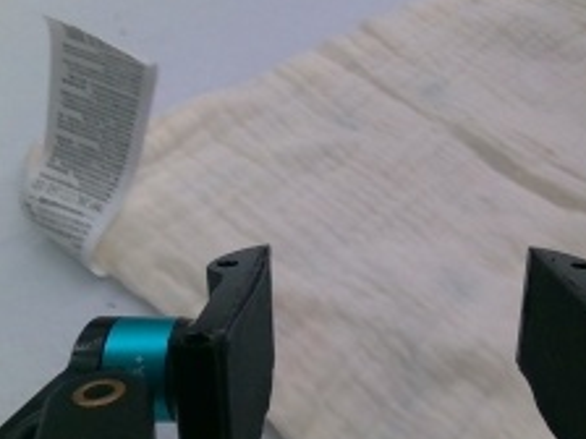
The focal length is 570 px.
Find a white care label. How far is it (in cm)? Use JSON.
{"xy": [82, 165], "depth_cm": 17.3}
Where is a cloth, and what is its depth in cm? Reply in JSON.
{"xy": [498, 126], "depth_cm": 24.7}
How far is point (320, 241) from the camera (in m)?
0.198
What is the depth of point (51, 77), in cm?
16.1
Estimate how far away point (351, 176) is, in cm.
21.8
